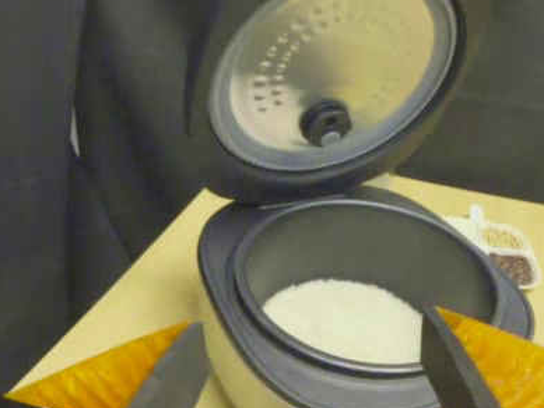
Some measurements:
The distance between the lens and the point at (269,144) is 363 mm.
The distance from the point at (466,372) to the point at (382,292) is 358 mm.
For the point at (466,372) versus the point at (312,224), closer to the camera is the point at (466,372).
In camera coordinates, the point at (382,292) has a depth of 453 mm.
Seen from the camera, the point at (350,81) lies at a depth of 347 mm.
